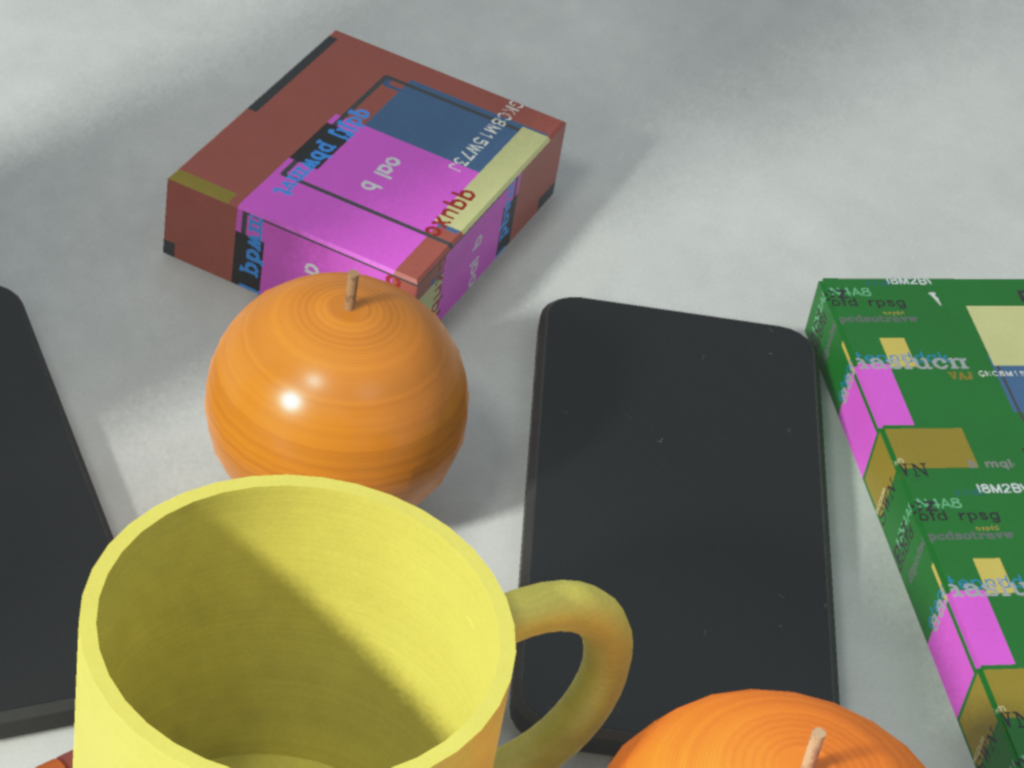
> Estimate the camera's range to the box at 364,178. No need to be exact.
66cm.
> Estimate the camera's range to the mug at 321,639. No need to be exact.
51cm.
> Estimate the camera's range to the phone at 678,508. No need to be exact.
61cm.
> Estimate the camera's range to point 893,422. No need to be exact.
63cm.
